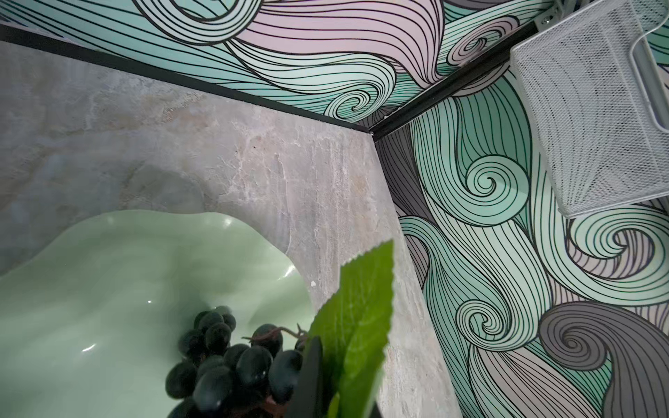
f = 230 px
Q1. Depth to the surface at (88, 399), please. [mm] Reply in plain English.
A1. The surface at (88, 399) sits about 155 mm away.

Q2. camera distance: the surface at (192, 178) less than the surface at (385, 322)?
A2. no

Q3. Guess how far the surface at (333, 72) is from the lens. [mm] Reply in plain English.
A3. It's 393 mm away.

Q4. Distance between the surface at (508, 61) and the surface at (385, 322) please
[mm] Reply in plain English.
A4. That's roughly 603 mm.

Q5. From the camera's point of view, is the surface at (197, 312) more than 500 mm away?
A5. no

Q6. Does the surface at (292, 376) lie beyond 200 mm of the camera?
A6. no

Q7. Any idea how far the surface at (333, 72) is from the surface at (197, 312) (mm)? Reply in plain English.
A7. Around 376 mm, point to point.

Q8. Please tell me the depth of the surface at (508, 61) as seen from the camera. [mm] Reply in plain English.
A8. About 460 mm.

